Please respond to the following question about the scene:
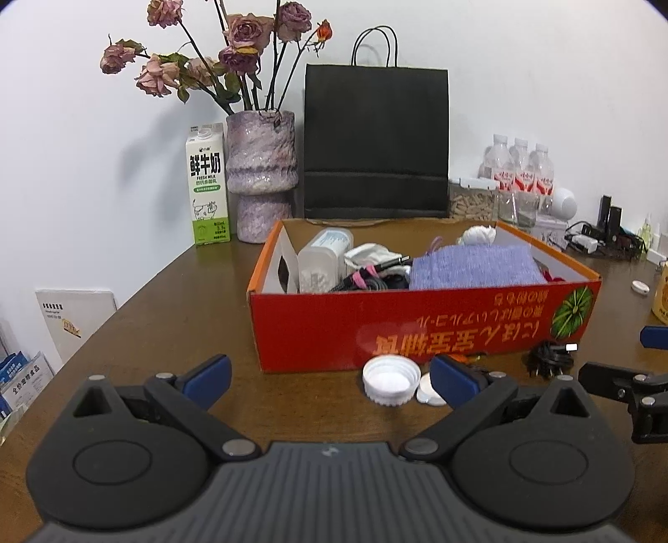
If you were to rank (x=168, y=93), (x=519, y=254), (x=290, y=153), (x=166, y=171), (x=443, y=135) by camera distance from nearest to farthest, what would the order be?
(x=519, y=254)
(x=168, y=93)
(x=443, y=135)
(x=290, y=153)
(x=166, y=171)

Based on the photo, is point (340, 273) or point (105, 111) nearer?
point (340, 273)

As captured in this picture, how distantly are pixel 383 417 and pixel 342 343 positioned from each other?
0.202 ft

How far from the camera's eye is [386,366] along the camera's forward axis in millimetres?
217

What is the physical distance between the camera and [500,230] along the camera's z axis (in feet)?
1.359

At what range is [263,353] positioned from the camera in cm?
22.5

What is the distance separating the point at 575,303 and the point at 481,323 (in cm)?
11.1

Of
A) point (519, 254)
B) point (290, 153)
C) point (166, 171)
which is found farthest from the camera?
point (166, 171)

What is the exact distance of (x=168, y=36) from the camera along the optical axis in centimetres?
47.8

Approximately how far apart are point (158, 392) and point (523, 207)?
2.214 feet

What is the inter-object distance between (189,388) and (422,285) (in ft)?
0.764

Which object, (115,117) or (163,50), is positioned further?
(115,117)

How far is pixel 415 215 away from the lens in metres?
0.535

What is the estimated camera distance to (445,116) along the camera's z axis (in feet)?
1.504

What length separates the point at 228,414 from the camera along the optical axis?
0.194m

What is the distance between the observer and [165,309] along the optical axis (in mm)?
333

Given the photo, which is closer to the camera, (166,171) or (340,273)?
(340,273)

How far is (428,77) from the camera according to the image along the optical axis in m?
0.437

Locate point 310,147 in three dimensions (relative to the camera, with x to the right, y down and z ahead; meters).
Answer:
(-0.035, -0.225, 0.496)

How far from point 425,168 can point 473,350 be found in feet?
1.214

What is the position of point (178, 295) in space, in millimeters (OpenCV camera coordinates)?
(-196, 21, 365)

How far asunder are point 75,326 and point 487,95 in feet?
4.411

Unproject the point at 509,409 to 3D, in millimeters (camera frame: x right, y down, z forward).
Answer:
(55, 40, 79)
